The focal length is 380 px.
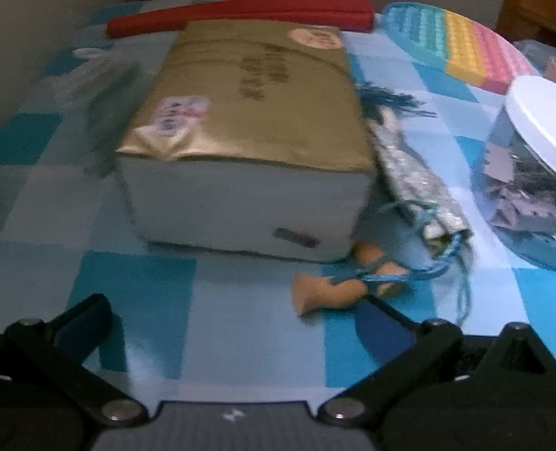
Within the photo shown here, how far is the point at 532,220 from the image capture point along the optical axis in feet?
0.552

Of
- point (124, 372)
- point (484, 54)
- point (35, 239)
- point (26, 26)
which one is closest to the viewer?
point (124, 372)

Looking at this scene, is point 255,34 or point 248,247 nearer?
point 248,247

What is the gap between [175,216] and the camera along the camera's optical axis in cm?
14.8

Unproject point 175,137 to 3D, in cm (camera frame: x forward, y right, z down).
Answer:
(12.7, -3.6, -3.1)

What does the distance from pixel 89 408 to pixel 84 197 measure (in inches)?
5.90

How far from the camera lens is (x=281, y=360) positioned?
0.464ft

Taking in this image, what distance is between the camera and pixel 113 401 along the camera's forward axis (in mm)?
60

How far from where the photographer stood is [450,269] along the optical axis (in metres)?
0.175

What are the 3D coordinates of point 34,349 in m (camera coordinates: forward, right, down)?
(0.071, -0.055, 0.030)

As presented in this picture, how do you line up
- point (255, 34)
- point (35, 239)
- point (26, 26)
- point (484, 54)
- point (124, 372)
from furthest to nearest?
point (484, 54) > point (26, 26) > point (255, 34) > point (35, 239) > point (124, 372)

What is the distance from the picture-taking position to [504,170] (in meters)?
0.179

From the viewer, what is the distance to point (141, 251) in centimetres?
16.5

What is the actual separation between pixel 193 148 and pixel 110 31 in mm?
266

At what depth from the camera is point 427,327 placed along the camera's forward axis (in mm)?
95

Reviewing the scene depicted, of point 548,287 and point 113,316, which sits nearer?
point 113,316

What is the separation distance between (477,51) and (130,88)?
0.359 metres

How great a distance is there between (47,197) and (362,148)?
0.163m

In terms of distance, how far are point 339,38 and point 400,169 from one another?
0.084 metres

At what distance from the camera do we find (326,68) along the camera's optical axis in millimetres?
167

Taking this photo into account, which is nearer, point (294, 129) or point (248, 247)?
point (294, 129)

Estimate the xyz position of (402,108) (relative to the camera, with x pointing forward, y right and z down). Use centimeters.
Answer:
(26.1, 9.3, -8.4)

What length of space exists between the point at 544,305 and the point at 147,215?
205 millimetres
